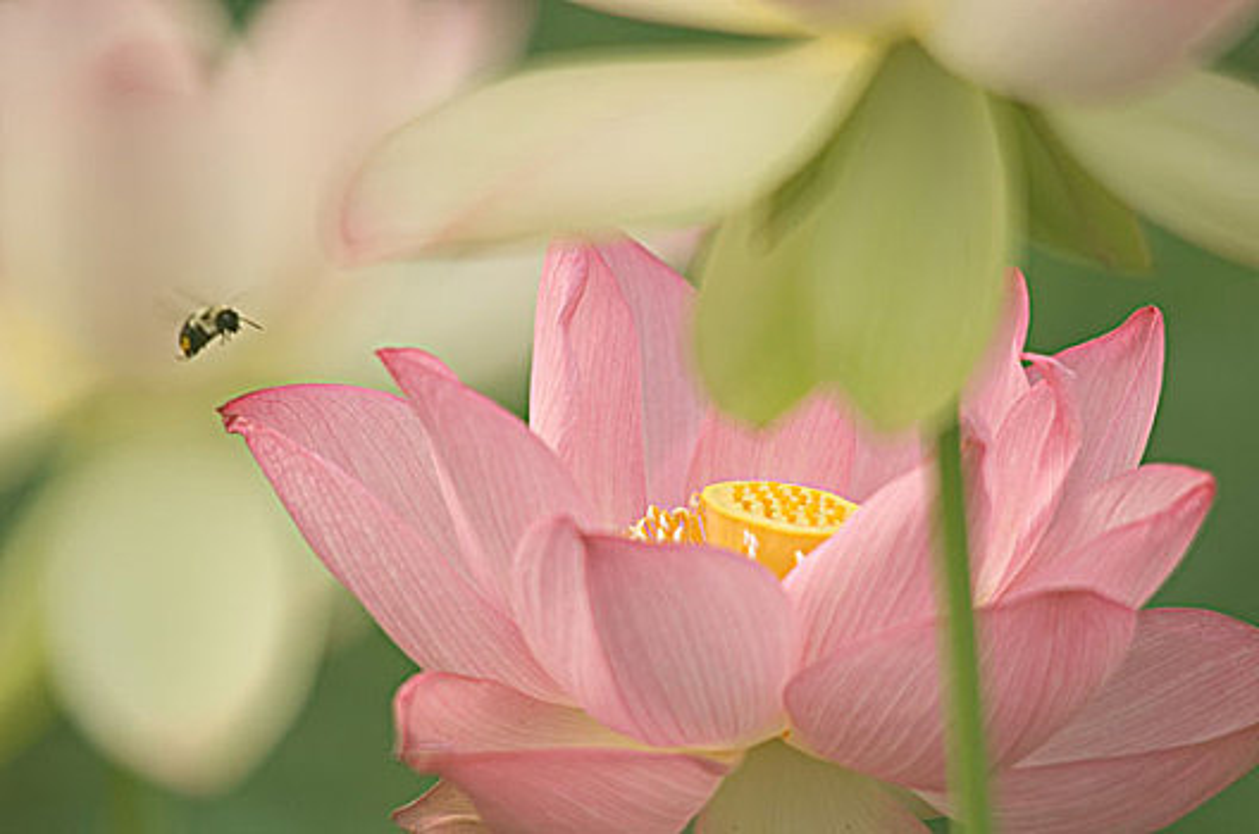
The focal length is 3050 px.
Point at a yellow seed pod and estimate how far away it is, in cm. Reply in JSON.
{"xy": [771, 520], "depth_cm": 56.4}
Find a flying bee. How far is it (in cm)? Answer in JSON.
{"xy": [211, 327], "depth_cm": 65.6}
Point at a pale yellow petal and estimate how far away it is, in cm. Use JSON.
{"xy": [602, 148], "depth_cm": 41.9}
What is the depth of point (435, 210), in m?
0.413
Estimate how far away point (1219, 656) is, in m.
0.498
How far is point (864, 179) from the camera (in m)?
0.423
